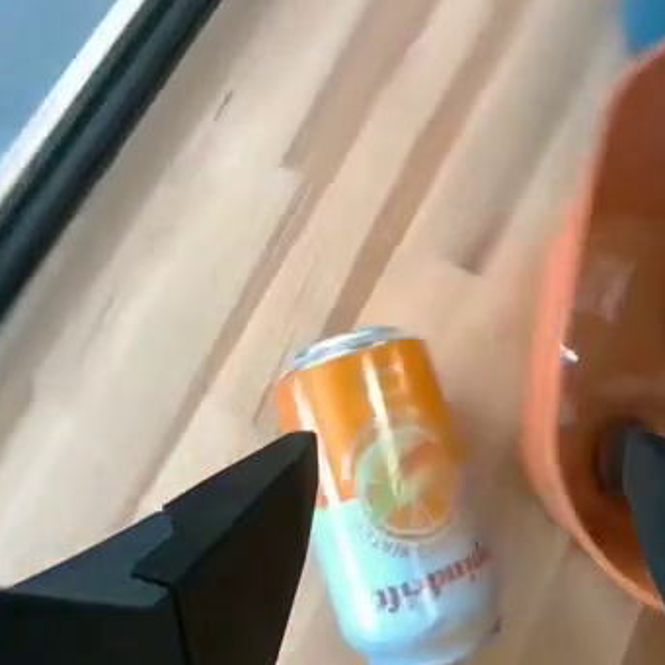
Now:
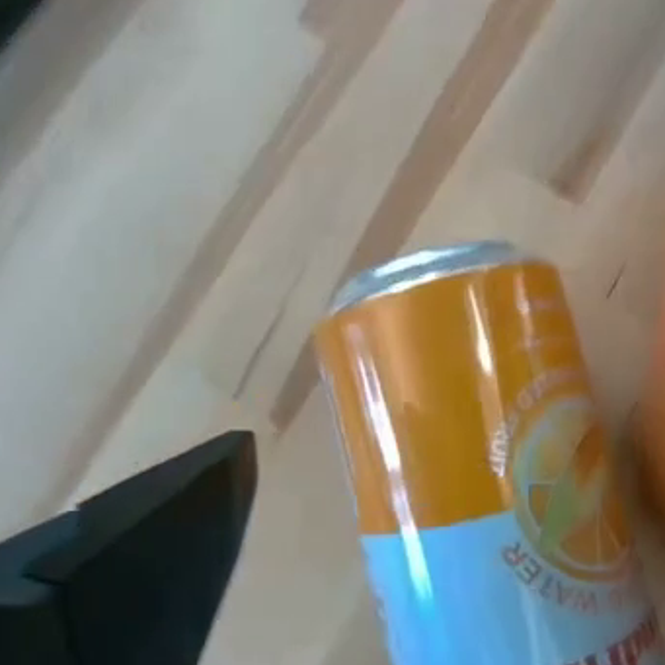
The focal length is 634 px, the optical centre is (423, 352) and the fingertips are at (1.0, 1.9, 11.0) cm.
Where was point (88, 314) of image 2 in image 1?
[152, 375]
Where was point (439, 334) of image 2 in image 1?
[345, 387]
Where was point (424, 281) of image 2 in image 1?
[337, 355]
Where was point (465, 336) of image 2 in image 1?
[361, 388]
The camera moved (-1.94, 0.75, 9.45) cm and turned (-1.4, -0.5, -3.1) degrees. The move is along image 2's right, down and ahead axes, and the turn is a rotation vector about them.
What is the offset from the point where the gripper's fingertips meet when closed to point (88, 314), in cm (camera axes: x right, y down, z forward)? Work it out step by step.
In image 1: (152, 375)
Lens distortion: small
Without the rotation = (152, 375) rotated by (1.4, 0.5, 3.1) degrees = (158, 345)
Shift in x = 158 − 88 = 70 px
Pixels from centre = 158 − 423 = -265 px
Depth = (focal length × move right − pixels from centre × move ahead) ÷ shift = (634 × (-1.94) − (-265) × 9.45) ÷ 70 = (-1229.96 − (-2504.25)) ÷ 70 = 1274.29 ÷ 70 = 18.2 cm
Right of the camera = (x − centre x) × depth ÷ focal length = (88 − 423) × 18.2 ÷ 634 = -9.6 cm
Down from the camera = (y − centre y) × depth ÷ focal length = (314 − 352) × 18.2 ÷ 634 = -1.1 cm
From the fingertips = (right, down, depth) − fingertips = (-9.6, -1.1, 18.2) − (1.0, 1.9, 11.0) = (-10.6, -3.0, 7.2) cm
Between the fingers? no
